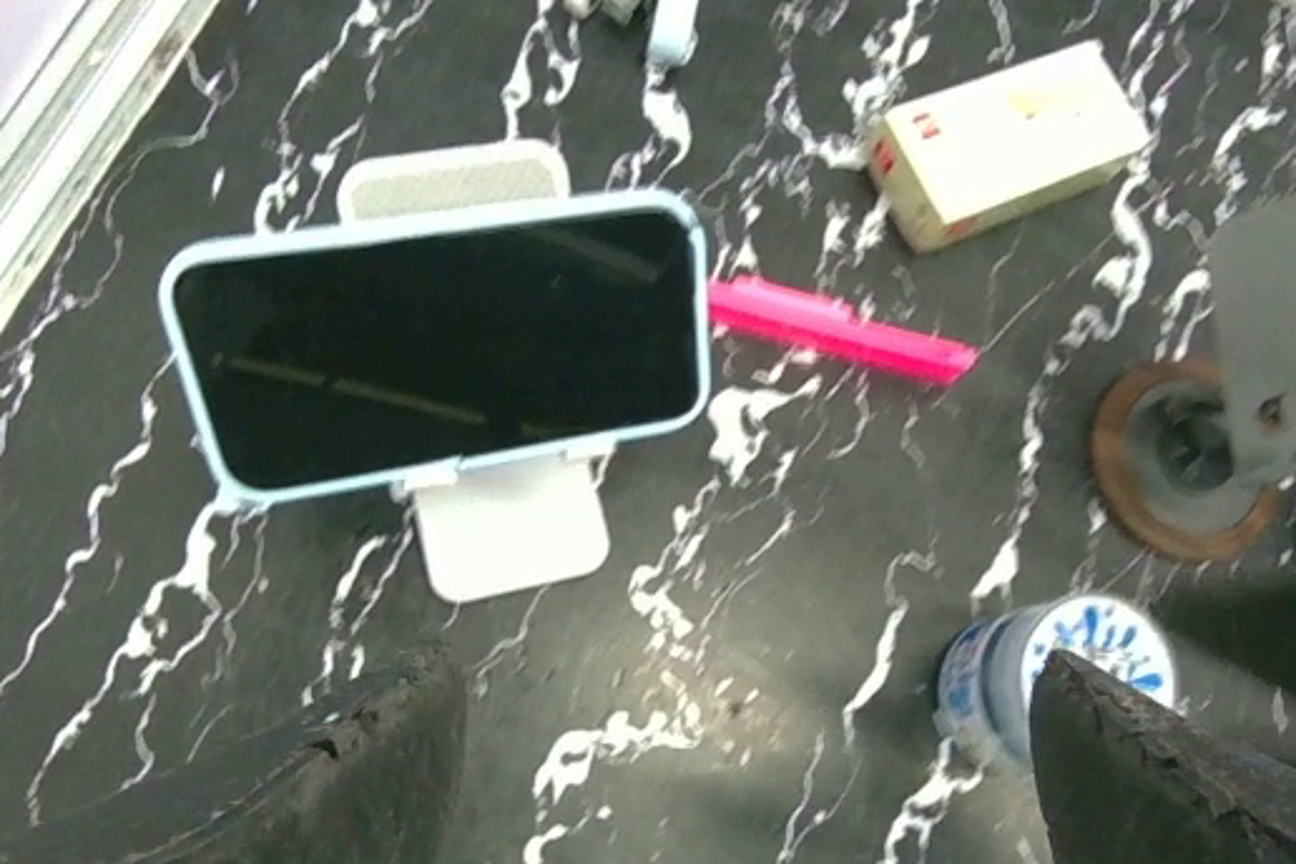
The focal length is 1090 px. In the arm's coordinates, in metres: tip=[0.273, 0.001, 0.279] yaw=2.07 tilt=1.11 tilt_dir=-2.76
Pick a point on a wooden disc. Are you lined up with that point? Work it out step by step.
Wooden disc: pixel (1199, 546)
Where the gripper would land if lowered vertically: (580, 742)
Gap right in the image: about 0.265 m
Gap up in the image: about 0.088 m
Image right, in the arm's axes = (cos(yaw), sin(yaw)) = (cos(2.07), sin(2.07)) = (-0.479, 0.878)
Image up, in the arm's axes = (-sin(yaw), cos(yaw)) = (-0.878, -0.479)
Move = gap right * image right + gap up * image up = 0.265 * (-0.479, 0.878) + 0.088 * (-0.878, -0.479) = (-0.204, 0.191) m
Target = tip + move = (0.273, 0.001) + (-0.204, 0.191) = (0.069, 0.192) m
Distance to move = sqrt((-0.204)^2 + 0.191^2) = 0.279 m
Lined up (within 0.02 m)? 0.279 >= 0.02, so no
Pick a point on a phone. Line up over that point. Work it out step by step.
Phone: pixel (473, 337)
Where the gripper would land if lowered vertically: (580, 742)
Gap right in the image: about -0.044 m
Gap up in the image: about 0.113 m
Image right, in the arm's axes = (cos(yaw), sin(yaw)) = (cos(2.07), sin(2.07)) = (-0.479, 0.878)
Image up, in the arm's axes = (-sin(yaw), cos(yaw)) = (-0.878, -0.479)
Move = gap right * image right + gap up * image up = -0.044 * (-0.479, 0.878) + 0.113 * (-0.878, -0.479) = (-0.078, -0.093) m
Target = tip + move = (0.273, 0.001) + (-0.078, -0.093) = (0.195, -0.092) m
Distance to move = sqrt((-0.078)^2 + (-0.093)^2) = 0.121 m
Lined up already (within 0.02 m)? 0.121 >= 0.02, so no
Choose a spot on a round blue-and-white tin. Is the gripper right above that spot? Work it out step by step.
Round blue-and-white tin: pixel (1096, 626)
Where the gripper would land if lowered vertically: (580, 742)
Gap right in the image: about 0.175 m
Gap up in the image: about 0.040 m
Image right, in the arm's axes = (cos(yaw), sin(yaw)) = (cos(2.07), sin(2.07)) = (-0.479, 0.878)
Image up, in the arm's axes = (-sin(yaw), cos(yaw)) = (-0.878, -0.479)
Move = gap right * image right + gap up * image up = 0.175 * (-0.479, 0.878) + 0.040 * (-0.878, -0.479) = (-0.119, 0.134) m
Target = tip + move = (0.273, 0.001) + (-0.119, 0.134) = (0.154, 0.135) m
Distance to move = sqrt((-0.119)^2 + 0.134^2) = 0.179 m
Lined up (within 0.02 m)? 0.179 >= 0.02, so no
